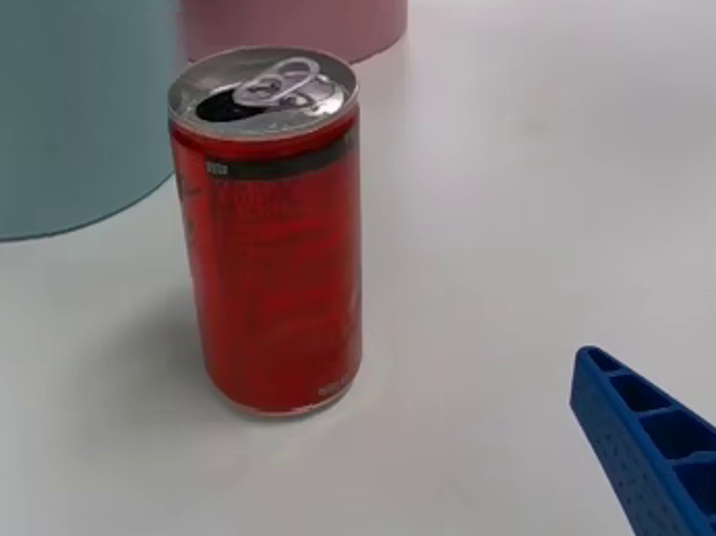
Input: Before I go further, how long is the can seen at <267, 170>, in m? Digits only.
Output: 0.111
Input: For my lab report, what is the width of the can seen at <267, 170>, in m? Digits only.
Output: 0.048
